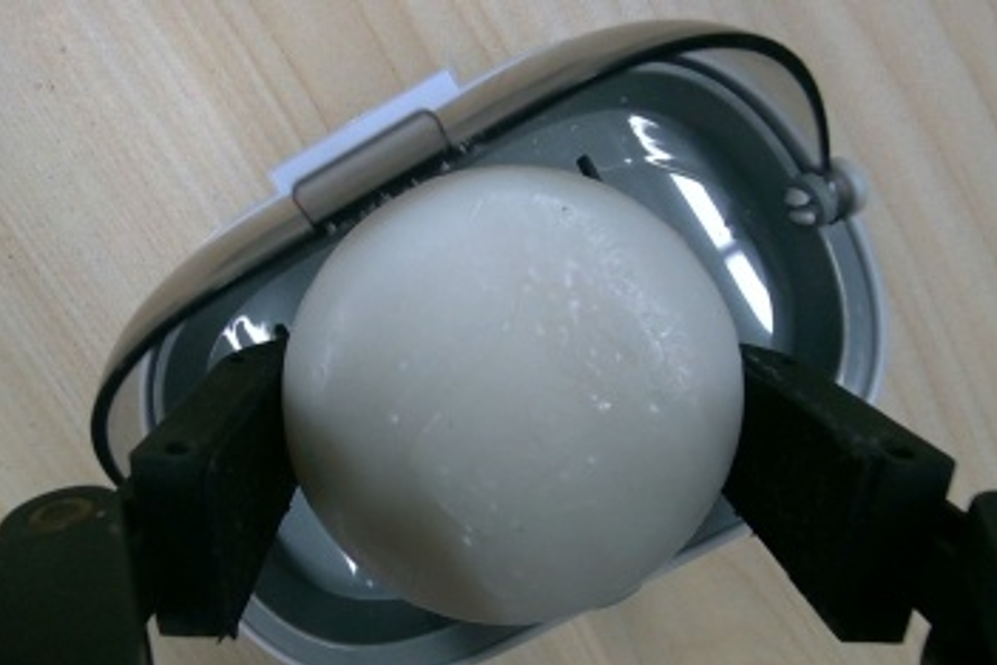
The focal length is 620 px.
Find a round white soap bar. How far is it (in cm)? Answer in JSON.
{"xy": [515, 385], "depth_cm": 6.9}
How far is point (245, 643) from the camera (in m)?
0.16
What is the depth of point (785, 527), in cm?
7.7
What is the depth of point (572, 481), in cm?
7.1
